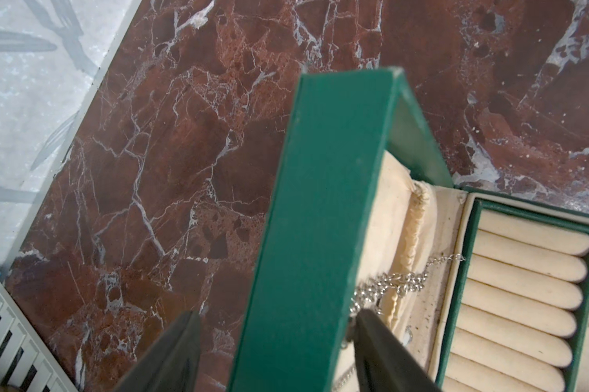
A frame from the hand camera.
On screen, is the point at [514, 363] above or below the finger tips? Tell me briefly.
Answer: The point at [514, 363] appears below the finger tips in the frame.
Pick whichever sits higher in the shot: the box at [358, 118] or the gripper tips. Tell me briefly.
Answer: The box at [358, 118] is higher in the shot.
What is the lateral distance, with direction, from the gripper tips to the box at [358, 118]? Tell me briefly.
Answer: It comes to 2.0 cm to the right.
